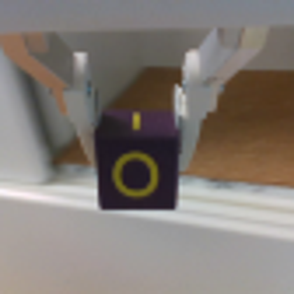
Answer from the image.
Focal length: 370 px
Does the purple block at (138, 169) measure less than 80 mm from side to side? yes
